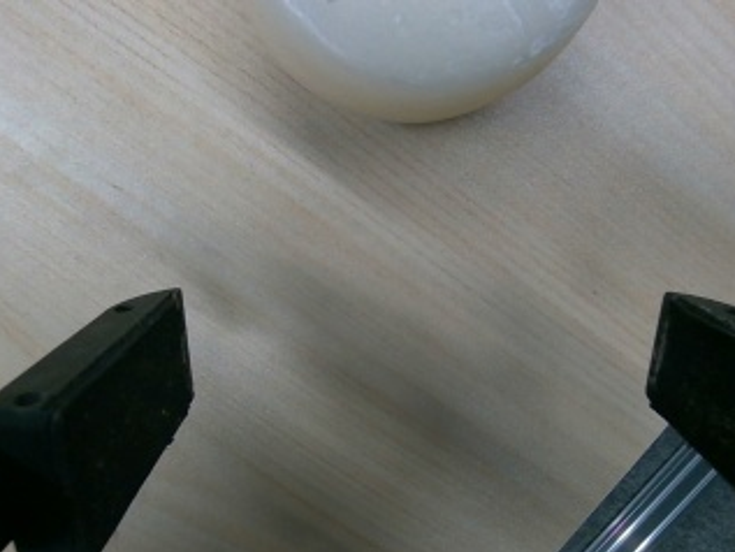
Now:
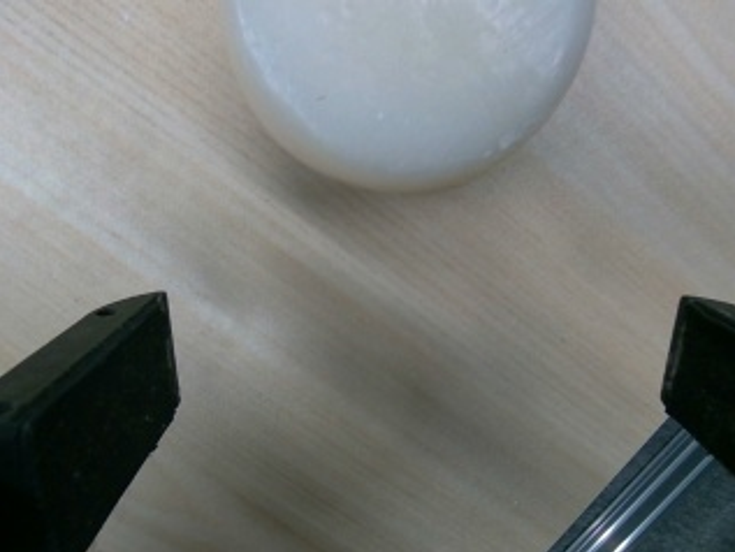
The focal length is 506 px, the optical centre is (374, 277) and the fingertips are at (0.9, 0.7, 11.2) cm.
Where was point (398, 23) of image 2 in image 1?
out of view
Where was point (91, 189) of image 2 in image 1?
[90, 137]
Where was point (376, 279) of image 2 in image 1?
[397, 230]
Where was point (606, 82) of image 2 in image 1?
[634, 8]
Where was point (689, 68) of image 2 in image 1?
out of view
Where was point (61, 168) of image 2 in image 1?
[58, 115]
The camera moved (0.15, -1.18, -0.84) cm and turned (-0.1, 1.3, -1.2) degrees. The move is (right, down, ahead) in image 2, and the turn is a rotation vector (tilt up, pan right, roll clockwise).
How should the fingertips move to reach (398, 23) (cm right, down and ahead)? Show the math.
Match in image 1: out of view, so can't triangulate
Depth: about 7.7 cm
Right of the camera = (x - centre x) * depth / focal length = (398 - 374) * 7.7 / 506 = 0.4 cm
Down from the camera = (y - centre y) * depth / focal length = (23 - 277) * 7.7 / 506 = -3.9 cm
From the fingertips = (right, down, depth) - fingertips = (0.4, -3.9, 7.7) - (0.9, 0.7, 11.2) = (-0.5, -4.6, -3.5) cm
Would the fingertips close on that exact spot? no
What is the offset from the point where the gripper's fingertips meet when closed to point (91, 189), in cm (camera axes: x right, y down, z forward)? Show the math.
Match in image 1: (90, 137)
Lens distortion: small
Corrected for the turn = (90, 137) rotated by (0.1, -1.3, 1.2) degrees = (78, 128)
Shift in y = 128 - 189 = -61 px
Pixels from centre = 128 - 277 = -149 px
Depth = (focal length * move down - pixels from centre * move ahead) / shift = (506 * (-1.18) - (-149) * (-0.84)) / (-61) = (-597.08 - 125.16) / (-61) = -722.24 / (-61) = 11.8 cm
Right of the camera = (x - centre x) * depth / focal length = (91 - 374) * 11.8 / 506 = -6.6 cm
Down from the camera = (y - centre y) * depth / focal length = (189 - 277) * 11.8 / 506 = -2.1 cm
From the fingertips = (right, down, depth) - fingertips = (-6.6, -2.1, 11.8) - (0.9, 0.7, 11.2) = (-7.5, -2.8, 0.6) cm
Would the fingertips close on that exact spot? no
